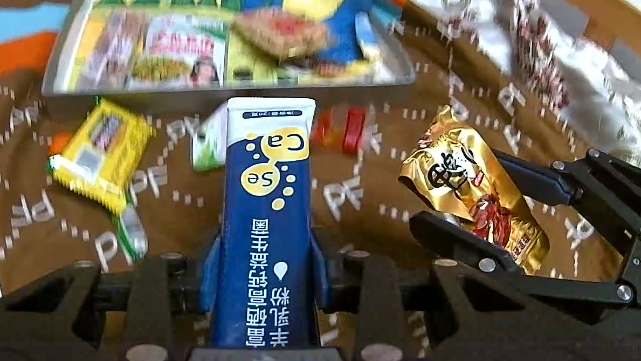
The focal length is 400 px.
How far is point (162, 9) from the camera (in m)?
0.460
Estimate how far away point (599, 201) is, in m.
0.139
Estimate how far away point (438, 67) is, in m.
0.413
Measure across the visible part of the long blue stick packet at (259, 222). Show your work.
Physical span ≈ 2.9 cm
Edge pixels: (223, 222), (310, 223)
Span in pixels = √((310 − 223)² + (223 − 222)²) = 87 px
